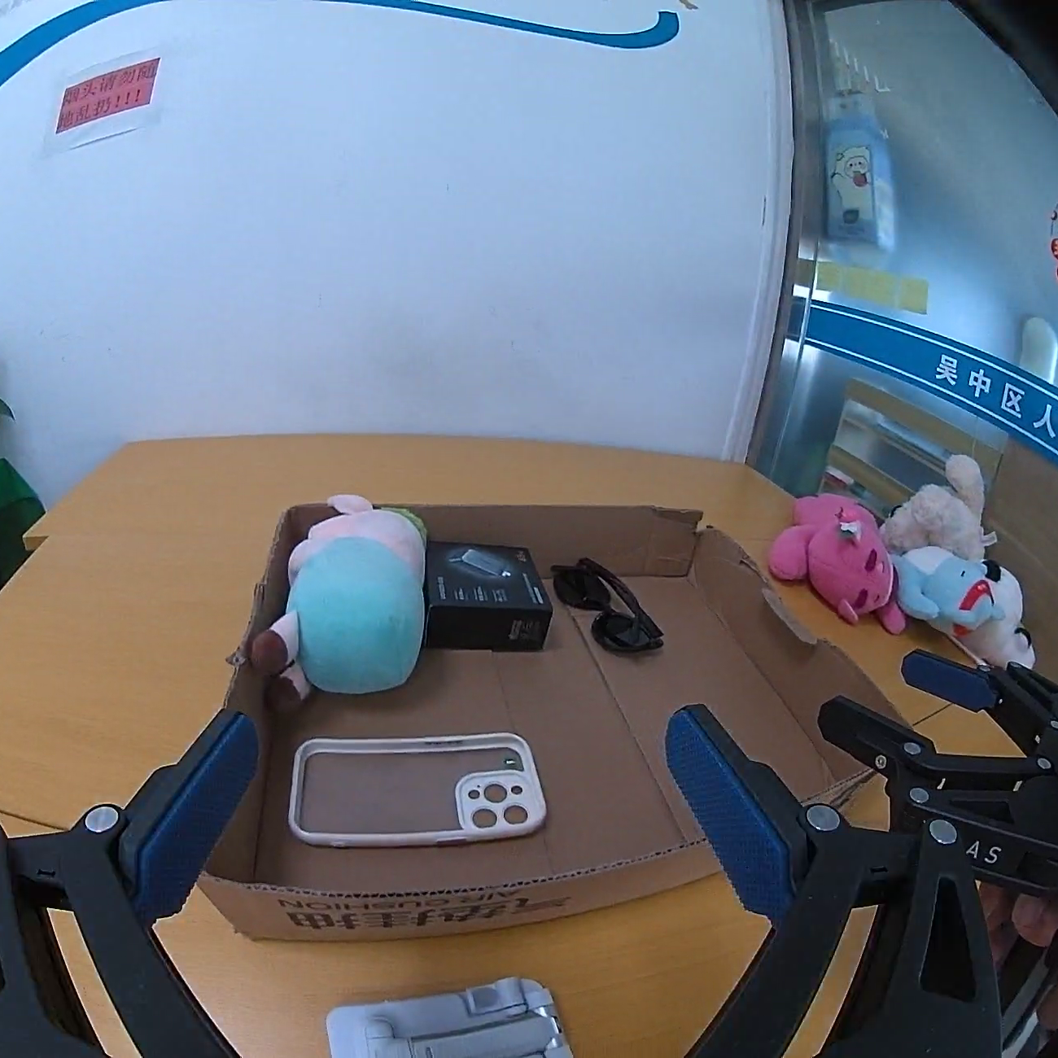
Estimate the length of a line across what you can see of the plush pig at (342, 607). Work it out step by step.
Real span ≈ 10.0 cm
Opposite edges: (290, 583), (421, 644)
Span in the image = √((421 − 290)² + (644 − 583)²) = 145 px
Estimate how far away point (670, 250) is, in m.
0.84
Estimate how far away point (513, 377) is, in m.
0.94
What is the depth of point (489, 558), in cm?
45.9
